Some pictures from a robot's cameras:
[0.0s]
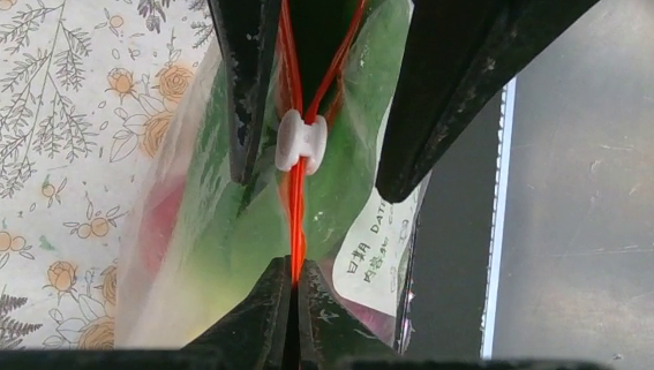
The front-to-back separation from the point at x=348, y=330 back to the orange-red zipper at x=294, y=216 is 3.9 cm.
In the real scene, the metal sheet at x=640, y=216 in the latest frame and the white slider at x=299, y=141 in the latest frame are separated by 38.5 cm, point to point.
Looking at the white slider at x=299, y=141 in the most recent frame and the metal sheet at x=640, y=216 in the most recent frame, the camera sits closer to the white slider.
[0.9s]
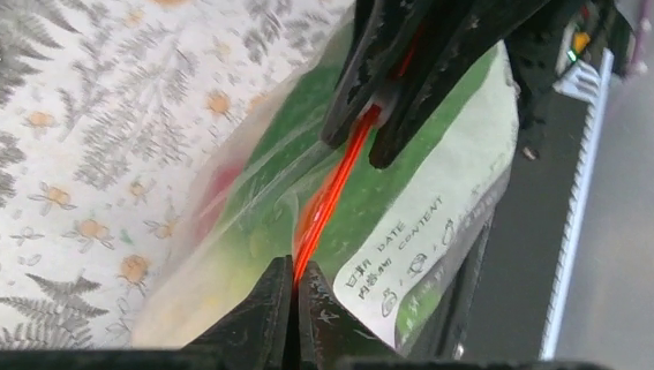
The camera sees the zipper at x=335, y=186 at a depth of 14.6 cm.
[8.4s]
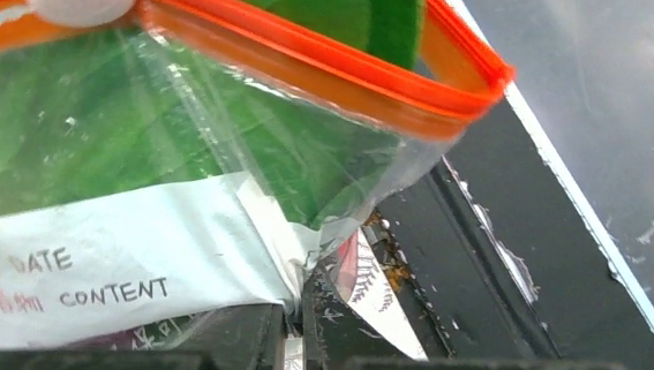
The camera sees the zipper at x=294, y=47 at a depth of 8.1 cm.
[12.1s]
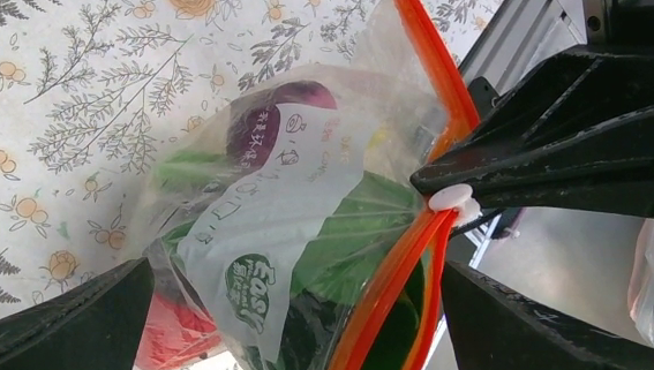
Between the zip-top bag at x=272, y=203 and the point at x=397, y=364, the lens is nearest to the point at x=397, y=364.
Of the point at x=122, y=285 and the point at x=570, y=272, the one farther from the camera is the point at x=570, y=272.
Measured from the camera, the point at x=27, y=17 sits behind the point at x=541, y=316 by 23.4 cm.
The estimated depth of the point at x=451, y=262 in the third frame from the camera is 34.7 cm.
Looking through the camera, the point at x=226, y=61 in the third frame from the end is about 39.4 cm away.
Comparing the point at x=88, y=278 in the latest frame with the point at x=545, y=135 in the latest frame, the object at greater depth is the point at x=88, y=278 in the latest frame.
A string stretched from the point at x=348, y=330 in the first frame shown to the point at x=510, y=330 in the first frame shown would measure 30.8 cm.
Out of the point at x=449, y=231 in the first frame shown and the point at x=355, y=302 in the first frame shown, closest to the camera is the point at x=355, y=302 in the first frame shown.
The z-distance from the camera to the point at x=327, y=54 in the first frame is 13.9 cm.
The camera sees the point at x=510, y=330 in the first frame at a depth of 36.0 cm.
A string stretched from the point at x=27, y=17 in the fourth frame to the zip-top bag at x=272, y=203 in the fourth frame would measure 27.1 cm.
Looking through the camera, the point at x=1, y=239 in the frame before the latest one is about 8.8 cm away.
